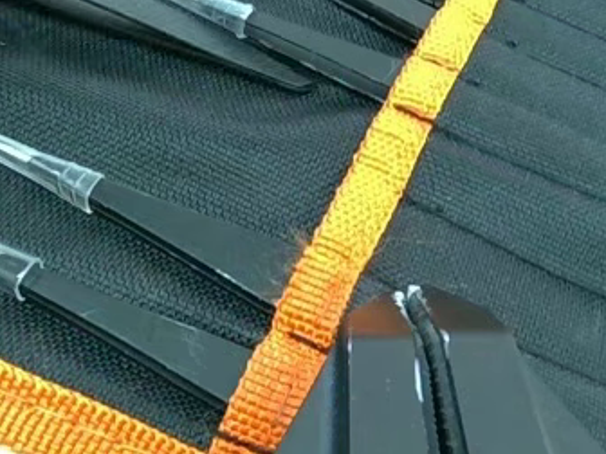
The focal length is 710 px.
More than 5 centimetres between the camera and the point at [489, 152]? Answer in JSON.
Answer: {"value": true}
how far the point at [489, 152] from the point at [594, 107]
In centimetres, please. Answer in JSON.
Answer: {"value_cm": 2.8}
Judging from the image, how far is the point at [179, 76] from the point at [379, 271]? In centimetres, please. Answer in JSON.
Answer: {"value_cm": 5.1}
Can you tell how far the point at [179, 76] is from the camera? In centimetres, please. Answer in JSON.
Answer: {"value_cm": 13.0}
